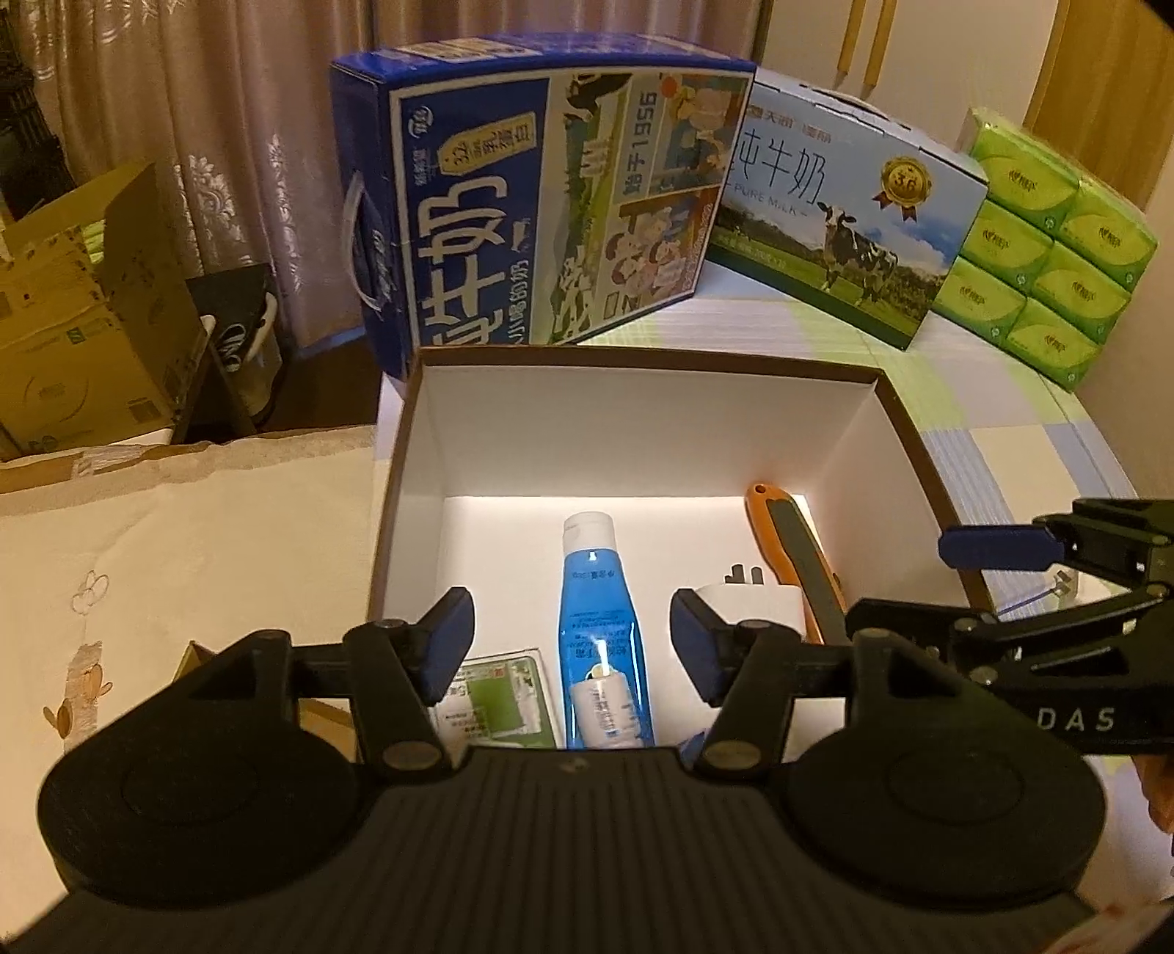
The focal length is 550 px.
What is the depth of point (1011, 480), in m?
0.382
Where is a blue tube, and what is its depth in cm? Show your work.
Pixel: (599, 624)
Edge pixels: (557, 634), (639, 626)
Size in pixels = sqrt((639 - 557)**2 + (634 - 626)**2) = 82 px
True size ~ 4.1 cm
Depth = focal length * true size / size in pixels = 550 * 4.1 / 82 = 27.5 cm
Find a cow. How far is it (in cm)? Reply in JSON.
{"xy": [844, 220], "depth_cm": 41.7}
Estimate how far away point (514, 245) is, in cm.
30.9
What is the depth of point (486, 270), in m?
0.309
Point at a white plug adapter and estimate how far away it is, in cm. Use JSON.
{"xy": [756, 598], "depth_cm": 25.0}
